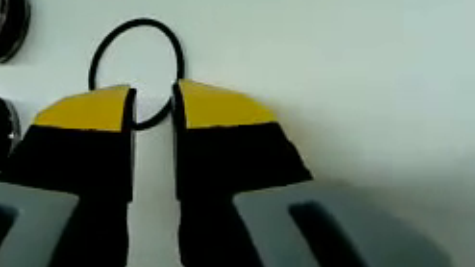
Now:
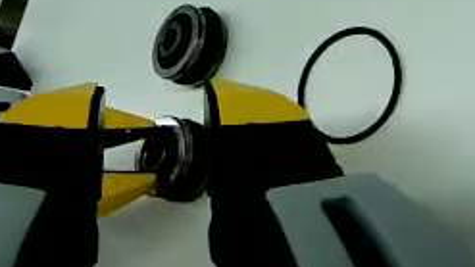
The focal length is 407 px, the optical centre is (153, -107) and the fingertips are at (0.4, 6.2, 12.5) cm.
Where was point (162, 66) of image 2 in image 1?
out of view
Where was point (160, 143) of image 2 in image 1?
out of view
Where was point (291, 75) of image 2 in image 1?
[83, 59]
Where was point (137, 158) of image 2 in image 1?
out of view
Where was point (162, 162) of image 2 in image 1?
out of view
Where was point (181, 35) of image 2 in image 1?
out of view
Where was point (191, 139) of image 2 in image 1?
out of view
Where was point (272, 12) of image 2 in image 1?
out of view
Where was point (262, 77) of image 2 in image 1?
[59, 59]
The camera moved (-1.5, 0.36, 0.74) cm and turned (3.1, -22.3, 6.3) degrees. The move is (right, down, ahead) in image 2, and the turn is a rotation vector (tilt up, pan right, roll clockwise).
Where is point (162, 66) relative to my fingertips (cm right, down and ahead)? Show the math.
In image 1: out of view, so can't triangulate
Depth ≈ 19.9 cm
Right of the camera ≈ 0.4 cm
Down from the camera ≈ 9.0 cm
From the fingertips = (right, down, depth) − fingertips = (0.4, 9.0, 19.9) − (0.4, 6.2, 12.5) = (0.0, 2.8, 7.4) cm
Would closing now pinch that exact spot? no
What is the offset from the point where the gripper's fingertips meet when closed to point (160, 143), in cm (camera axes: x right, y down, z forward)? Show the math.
In image 1: out of view, so can't triangulate
Depth ≈ 16.1 cm
Right of the camera ≈ 0.3 cm
Down from the camera ≈ 11.5 cm
From the fingertips = (right, down, depth) − fingertips = (0.3, 11.5, 16.1) − (0.4, 6.2, 12.5) = (-0.1, 5.3, 3.6) cm
Would closing now pinch that exact spot? no
